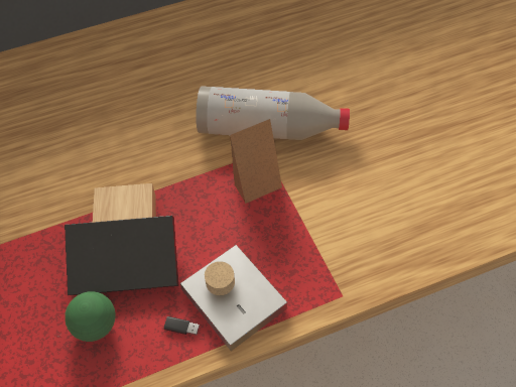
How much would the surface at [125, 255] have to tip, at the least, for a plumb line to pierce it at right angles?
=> 25°
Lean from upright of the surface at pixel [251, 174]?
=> 17°
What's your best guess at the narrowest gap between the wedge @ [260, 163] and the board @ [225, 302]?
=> 3 in
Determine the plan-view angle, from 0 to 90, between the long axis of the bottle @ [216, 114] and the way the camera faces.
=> 82°
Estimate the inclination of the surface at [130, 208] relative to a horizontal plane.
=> 0°
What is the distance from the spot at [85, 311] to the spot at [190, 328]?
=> 5 in
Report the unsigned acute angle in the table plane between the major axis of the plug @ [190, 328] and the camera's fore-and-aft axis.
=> 75°
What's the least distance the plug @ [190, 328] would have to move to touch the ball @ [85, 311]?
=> 2 in
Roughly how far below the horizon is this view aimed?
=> 56°
